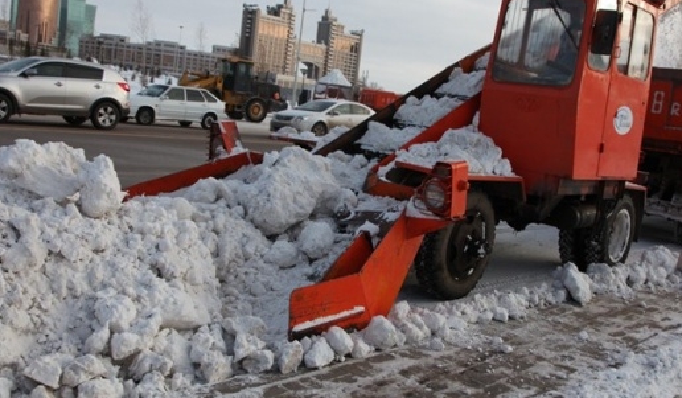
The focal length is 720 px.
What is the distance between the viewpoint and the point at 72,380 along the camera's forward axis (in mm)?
3742

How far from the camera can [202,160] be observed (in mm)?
15703

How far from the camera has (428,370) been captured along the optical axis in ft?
15.1

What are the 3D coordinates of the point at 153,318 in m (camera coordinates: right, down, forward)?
(-1.08, 0.69, 4.22)

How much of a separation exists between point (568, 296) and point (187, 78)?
31317 mm

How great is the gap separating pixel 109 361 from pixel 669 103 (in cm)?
947

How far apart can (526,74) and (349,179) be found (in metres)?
1.86

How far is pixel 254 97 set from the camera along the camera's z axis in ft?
110

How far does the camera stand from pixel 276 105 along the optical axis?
35.5 m

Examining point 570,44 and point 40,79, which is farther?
point 40,79

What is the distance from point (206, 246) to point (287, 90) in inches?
2442

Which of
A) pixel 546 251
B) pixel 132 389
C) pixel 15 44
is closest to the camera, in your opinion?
pixel 132 389

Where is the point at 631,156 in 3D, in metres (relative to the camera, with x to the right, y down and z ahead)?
(3.07, -0.45, 7.57)

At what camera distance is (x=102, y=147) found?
50.9ft

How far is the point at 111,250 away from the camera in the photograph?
4607 millimetres

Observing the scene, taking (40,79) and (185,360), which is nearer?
(185,360)

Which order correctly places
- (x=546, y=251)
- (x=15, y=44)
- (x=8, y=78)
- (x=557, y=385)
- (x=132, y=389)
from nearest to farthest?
1. (x=132, y=389)
2. (x=557, y=385)
3. (x=546, y=251)
4. (x=8, y=78)
5. (x=15, y=44)

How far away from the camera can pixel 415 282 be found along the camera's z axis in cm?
667

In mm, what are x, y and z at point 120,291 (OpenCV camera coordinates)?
(-1322, 555, 4370)

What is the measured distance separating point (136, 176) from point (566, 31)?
25.8 ft

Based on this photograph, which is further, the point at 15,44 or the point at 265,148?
the point at 15,44

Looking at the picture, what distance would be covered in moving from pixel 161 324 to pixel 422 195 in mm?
2078

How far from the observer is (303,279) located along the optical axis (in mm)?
5368
